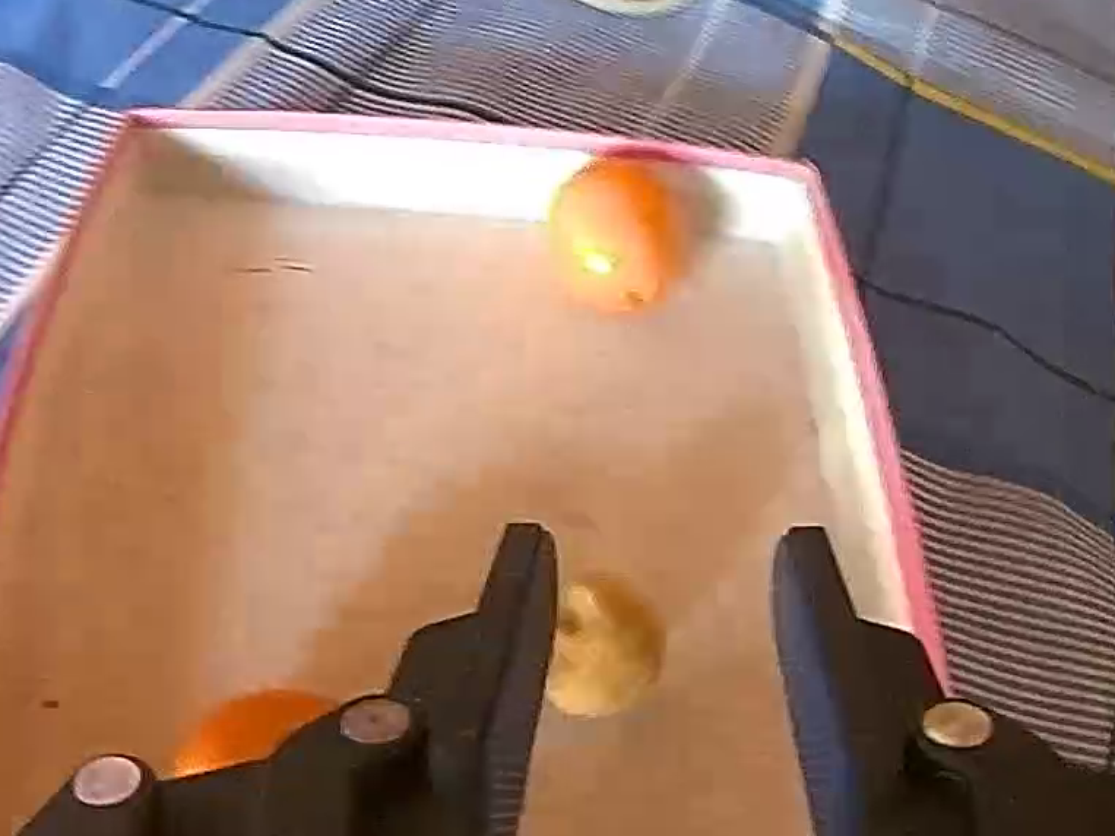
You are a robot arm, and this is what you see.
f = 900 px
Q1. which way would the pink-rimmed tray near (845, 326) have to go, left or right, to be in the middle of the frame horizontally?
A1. Left

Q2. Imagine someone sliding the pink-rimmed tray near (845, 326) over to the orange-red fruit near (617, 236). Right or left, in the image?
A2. Left

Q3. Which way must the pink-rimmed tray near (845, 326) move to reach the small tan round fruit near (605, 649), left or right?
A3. Left

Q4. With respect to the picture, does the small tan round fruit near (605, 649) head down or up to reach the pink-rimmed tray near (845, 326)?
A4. Up

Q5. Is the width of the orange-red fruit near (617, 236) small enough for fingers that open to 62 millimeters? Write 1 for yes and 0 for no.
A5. 1

